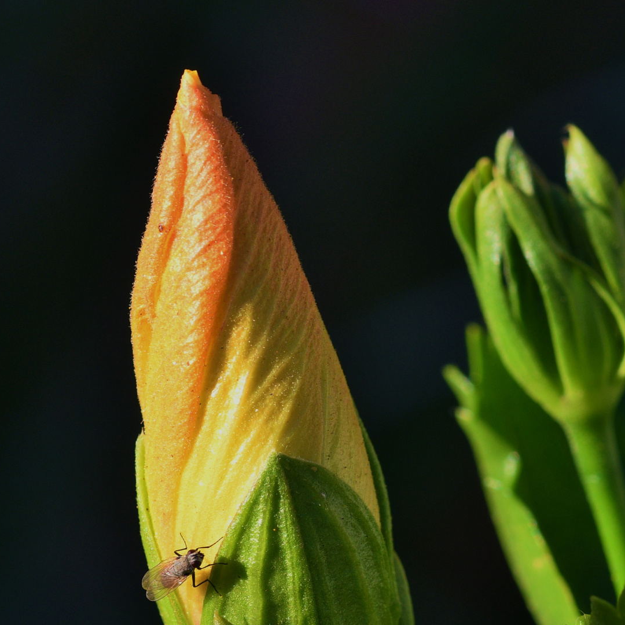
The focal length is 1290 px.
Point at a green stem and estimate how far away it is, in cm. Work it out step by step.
Pixel: (607, 495)
Edges: (588, 421), (620, 594)
Span in the image = sqrt((620 - 588)^2 + (594 - 421)^2) = 176 px
Real span: about 1.4 cm
Distance from the camera = focal length * real span / span in the image = 1290 * 1.4 / 176 = 10.3 cm
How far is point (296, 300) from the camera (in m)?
0.087
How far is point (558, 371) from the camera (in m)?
0.103
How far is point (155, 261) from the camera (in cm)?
8.8
